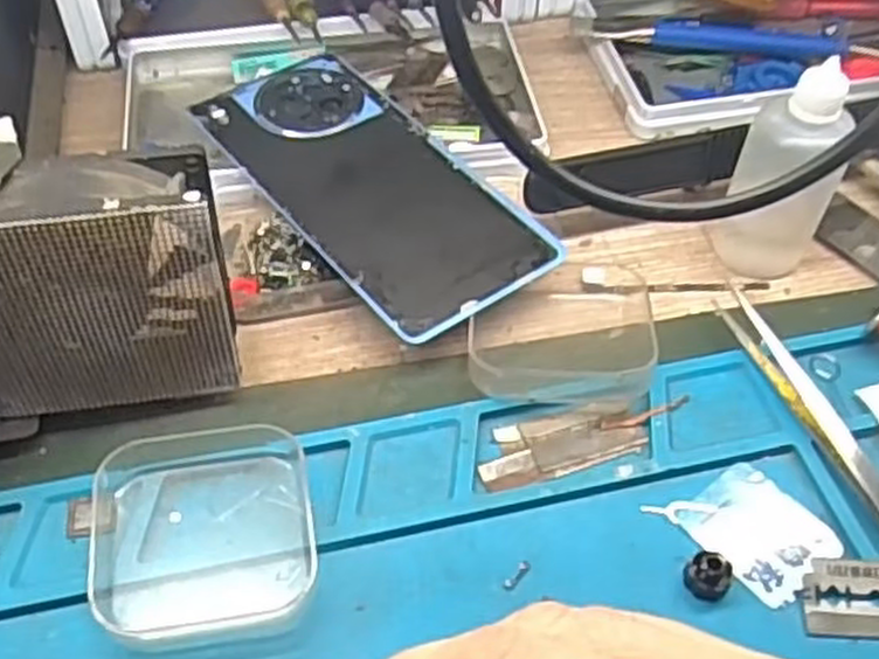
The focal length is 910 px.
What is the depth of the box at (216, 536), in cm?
27.2
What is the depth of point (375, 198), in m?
0.35
